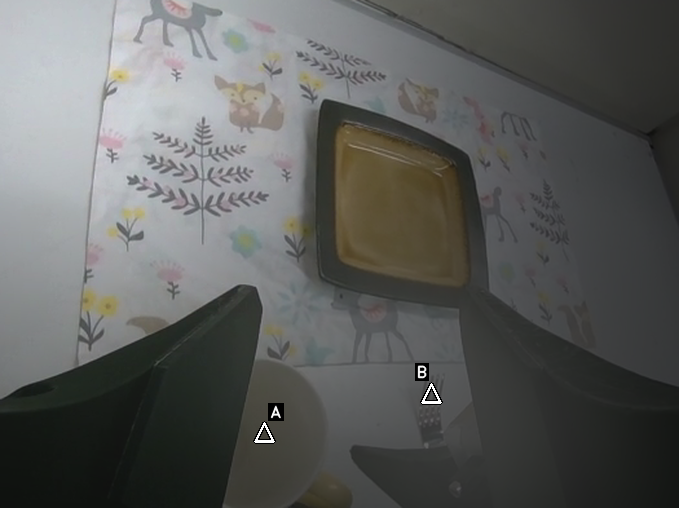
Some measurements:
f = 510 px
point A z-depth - 30.1 cm
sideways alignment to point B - 5.6 cm to the right
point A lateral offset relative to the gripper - 6.1 cm to the left
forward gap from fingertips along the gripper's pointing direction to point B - 9.7 cm
